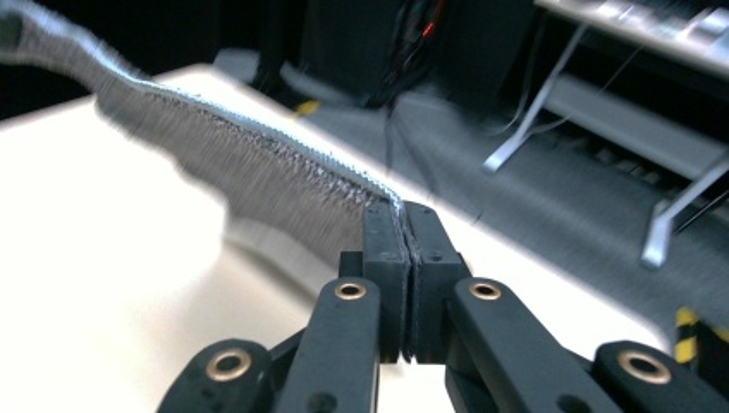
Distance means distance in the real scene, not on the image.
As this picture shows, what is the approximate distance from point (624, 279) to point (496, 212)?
54.3 centimetres

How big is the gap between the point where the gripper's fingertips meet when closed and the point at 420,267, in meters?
0.035

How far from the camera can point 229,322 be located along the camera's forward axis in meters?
0.348

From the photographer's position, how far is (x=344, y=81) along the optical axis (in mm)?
1825

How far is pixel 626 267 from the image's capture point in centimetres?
149.0

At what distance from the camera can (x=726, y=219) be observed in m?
1.863

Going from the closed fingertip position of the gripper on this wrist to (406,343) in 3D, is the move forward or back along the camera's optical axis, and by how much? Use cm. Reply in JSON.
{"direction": "back", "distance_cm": 2.9}

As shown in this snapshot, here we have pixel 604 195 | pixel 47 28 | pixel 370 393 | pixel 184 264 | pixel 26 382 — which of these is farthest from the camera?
pixel 604 195

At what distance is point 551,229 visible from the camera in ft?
5.113

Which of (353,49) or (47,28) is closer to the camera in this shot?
(47,28)

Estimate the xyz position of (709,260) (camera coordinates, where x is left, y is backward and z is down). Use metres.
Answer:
(-1.514, -1.627, 0.239)

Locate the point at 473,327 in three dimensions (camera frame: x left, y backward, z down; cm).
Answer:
(-1.8, -6.2, 2.0)

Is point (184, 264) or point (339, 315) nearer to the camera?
point (339, 315)

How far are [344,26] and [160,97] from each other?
64.51 inches

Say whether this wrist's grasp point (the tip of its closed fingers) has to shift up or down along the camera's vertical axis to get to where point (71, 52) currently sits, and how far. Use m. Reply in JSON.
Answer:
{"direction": "up", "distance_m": 0.084}

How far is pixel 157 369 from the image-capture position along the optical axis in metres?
0.308

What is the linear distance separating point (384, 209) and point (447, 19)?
80.87 inches

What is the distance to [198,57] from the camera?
1.256m

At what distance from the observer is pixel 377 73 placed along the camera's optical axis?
1726mm

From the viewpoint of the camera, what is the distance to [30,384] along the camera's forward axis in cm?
28.4

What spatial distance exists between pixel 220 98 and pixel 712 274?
79.32 inches

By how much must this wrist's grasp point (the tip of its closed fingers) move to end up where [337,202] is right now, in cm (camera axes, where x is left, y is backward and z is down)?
(1.9, -3.8, -0.8)

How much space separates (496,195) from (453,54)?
80.8 centimetres

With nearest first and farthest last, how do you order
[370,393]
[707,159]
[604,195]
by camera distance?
1. [370,393]
2. [707,159]
3. [604,195]

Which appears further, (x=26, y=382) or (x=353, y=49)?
(x=353, y=49)

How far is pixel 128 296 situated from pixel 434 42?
201.9 cm

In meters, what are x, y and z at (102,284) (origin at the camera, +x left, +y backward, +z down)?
(0.245, -0.348, 0.074)
